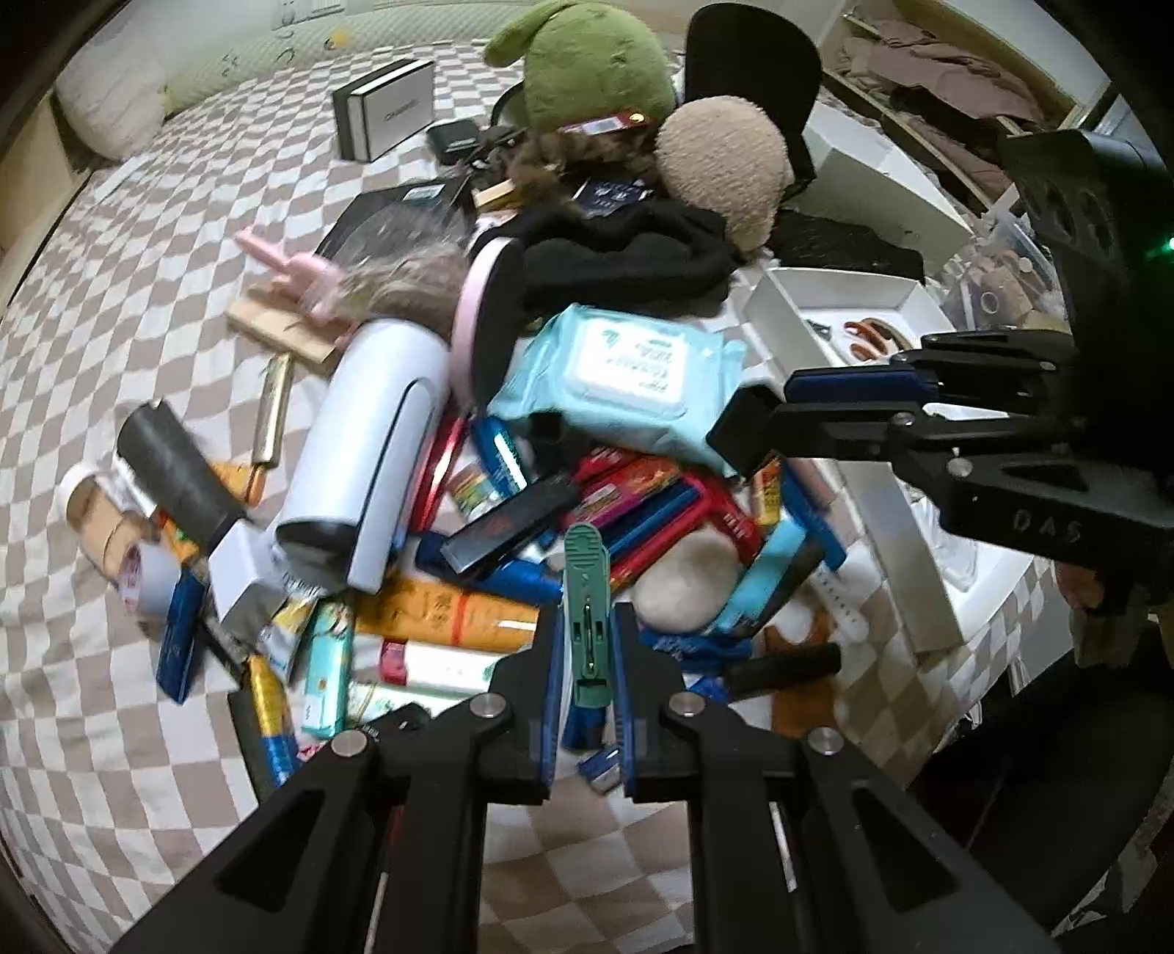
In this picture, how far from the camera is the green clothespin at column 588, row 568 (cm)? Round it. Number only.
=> 12
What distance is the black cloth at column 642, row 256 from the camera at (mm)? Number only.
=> 289
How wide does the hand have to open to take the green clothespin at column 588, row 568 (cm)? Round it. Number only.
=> 1
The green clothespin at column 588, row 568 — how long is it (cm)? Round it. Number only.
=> 5
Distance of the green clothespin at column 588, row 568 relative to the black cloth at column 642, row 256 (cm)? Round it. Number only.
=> 26
